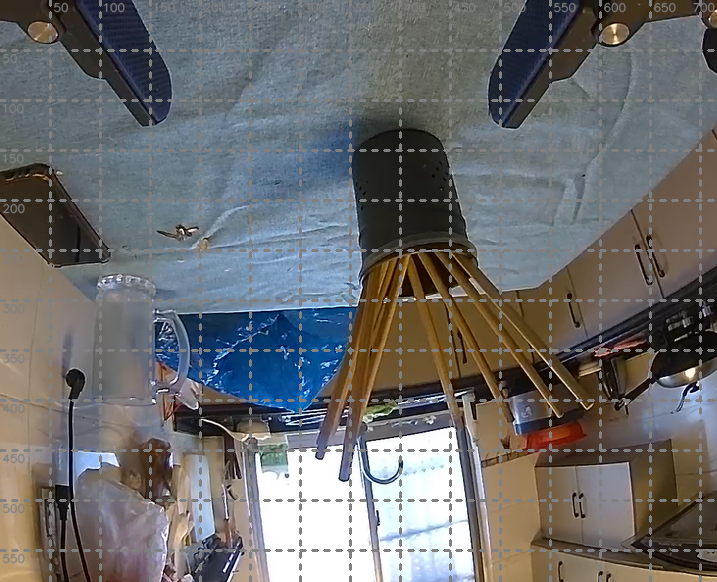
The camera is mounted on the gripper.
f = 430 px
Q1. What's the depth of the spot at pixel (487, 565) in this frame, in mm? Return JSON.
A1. {"result_mm": 1878}

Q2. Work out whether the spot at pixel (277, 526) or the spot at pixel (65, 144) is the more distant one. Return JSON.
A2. {"result": "spot at pixel (277, 526)"}

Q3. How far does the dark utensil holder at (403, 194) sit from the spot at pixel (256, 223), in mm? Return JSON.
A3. {"result_mm": 172}

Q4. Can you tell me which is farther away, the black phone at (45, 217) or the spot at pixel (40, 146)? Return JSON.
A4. {"result": "black phone at (45, 217)"}

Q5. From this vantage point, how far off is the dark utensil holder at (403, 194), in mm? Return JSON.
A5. {"result_mm": 271}

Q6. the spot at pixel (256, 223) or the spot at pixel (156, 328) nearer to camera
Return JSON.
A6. {"result": "spot at pixel (256, 223)"}

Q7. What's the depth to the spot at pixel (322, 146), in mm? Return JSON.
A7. {"result_mm": 298}

